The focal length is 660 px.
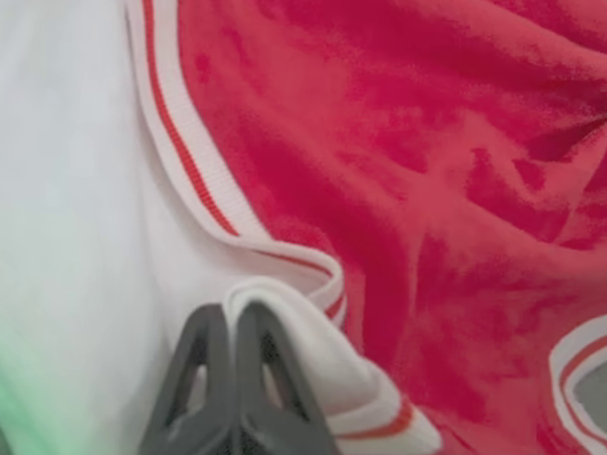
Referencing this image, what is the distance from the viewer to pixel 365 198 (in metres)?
0.182

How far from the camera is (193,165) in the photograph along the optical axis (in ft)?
0.525

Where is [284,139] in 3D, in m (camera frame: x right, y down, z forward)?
(-0.005, -0.025, 0.179)

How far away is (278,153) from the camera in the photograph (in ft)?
0.590

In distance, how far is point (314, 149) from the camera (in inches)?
7.14

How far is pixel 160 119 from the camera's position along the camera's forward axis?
159 mm

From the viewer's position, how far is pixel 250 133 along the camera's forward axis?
179 mm

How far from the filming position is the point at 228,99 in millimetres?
180

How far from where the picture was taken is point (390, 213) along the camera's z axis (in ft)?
0.600

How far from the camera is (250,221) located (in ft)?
0.543
